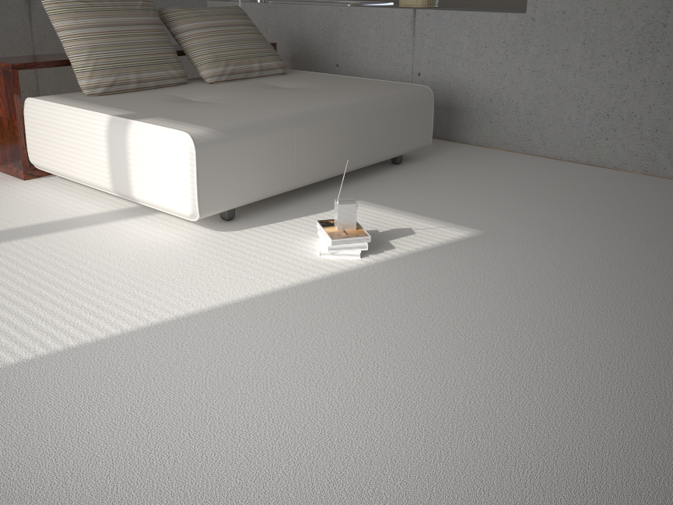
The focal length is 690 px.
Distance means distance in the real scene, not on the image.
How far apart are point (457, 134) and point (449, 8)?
1028 millimetres

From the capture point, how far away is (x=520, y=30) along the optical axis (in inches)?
189

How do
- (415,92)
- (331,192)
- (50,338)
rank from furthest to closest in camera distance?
1. (415,92)
2. (331,192)
3. (50,338)

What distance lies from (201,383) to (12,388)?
1.87ft

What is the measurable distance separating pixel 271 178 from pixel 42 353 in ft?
5.28

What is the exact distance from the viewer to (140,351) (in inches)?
93.4

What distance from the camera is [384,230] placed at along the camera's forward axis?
349cm

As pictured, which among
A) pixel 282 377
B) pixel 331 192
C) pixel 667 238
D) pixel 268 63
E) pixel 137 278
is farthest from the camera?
pixel 268 63

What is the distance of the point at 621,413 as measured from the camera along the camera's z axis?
2.08 meters

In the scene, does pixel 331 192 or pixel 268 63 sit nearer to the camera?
pixel 331 192

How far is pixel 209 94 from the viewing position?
4262 mm

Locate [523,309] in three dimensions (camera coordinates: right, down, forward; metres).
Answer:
(0.72, 0.22, 2.70)

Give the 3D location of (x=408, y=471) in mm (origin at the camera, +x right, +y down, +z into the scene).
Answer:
(184, 559, 1835)

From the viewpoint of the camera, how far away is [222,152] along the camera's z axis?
10.9 ft

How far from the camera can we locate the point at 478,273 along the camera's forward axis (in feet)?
9.87

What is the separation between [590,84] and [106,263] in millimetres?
3380

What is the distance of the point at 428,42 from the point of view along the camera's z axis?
17.4 ft

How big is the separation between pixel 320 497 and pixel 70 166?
2826 millimetres

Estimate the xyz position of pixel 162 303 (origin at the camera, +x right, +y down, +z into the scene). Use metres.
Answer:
(-0.68, 0.20, 2.70)

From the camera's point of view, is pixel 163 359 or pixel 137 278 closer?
pixel 163 359

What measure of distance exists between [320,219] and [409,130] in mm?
1259

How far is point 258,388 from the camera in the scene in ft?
7.14

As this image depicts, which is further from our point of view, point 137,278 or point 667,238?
point 667,238
